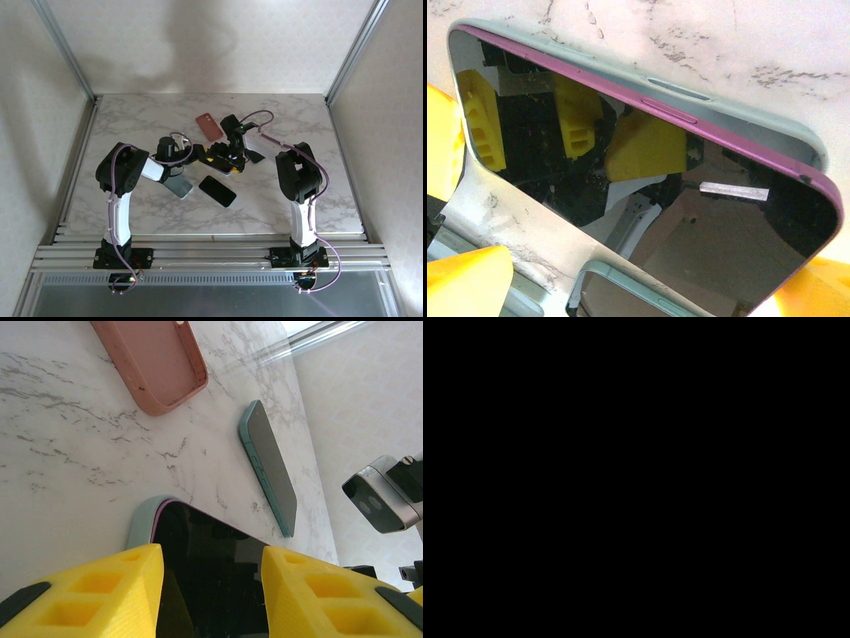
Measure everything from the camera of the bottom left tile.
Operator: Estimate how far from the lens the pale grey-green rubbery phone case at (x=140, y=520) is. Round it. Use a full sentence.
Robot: From the lens, the pale grey-green rubbery phone case at (x=140, y=520) is about 0.11 m away.
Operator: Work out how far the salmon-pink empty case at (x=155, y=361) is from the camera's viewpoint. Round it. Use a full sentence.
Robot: The camera sees the salmon-pink empty case at (x=155, y=361) at a depth of 0.14 m.
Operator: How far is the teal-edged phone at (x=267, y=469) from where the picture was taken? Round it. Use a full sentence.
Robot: The teal-edged phone at (x=267, y=469) lies at roughly 0.25 m from the camera.
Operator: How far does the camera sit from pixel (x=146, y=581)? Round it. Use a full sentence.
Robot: The distance between the camera and pixel (x=146, y=581) comes out to 0.07 m.
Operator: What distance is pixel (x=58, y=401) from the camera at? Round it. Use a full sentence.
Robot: The estimated depth of pixel (x=58, y=401) from the camera is 0.09 m.
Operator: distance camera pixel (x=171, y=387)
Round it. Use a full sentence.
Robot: Pixel (x=171, y=387) is at a depth of 0.15 m.
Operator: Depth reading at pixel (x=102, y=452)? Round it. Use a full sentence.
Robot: Pixel (x=102, y=452) is at a depth of 0.10 m.
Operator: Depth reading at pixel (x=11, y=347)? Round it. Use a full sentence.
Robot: The distance between the camera and pixel (x=11, y=347) comes out to 0.08 m.
